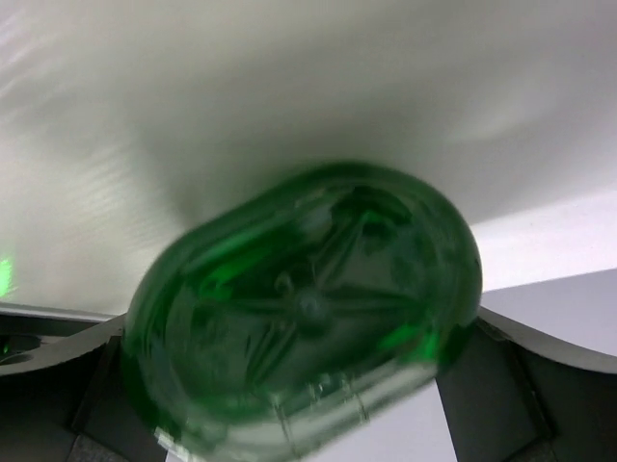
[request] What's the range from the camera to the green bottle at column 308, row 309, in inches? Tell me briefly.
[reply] Roughly 3.6 inches.
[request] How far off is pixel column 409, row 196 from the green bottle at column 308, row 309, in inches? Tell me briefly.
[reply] About 1.6 inches.
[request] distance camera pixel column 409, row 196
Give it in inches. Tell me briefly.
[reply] Roughly 4.0 inches.
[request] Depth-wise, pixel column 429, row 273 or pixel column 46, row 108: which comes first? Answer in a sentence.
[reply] It looks like pixel column 46, row 108 is nearer.
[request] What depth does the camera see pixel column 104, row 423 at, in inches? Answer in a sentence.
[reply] I'd estimate 3.1 inches.
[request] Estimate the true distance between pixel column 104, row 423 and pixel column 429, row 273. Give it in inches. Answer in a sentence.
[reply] They're about 3.2 inches apart.
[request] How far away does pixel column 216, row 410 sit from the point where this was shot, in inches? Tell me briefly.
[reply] Roughly 3.3 inches from the viewpoint.
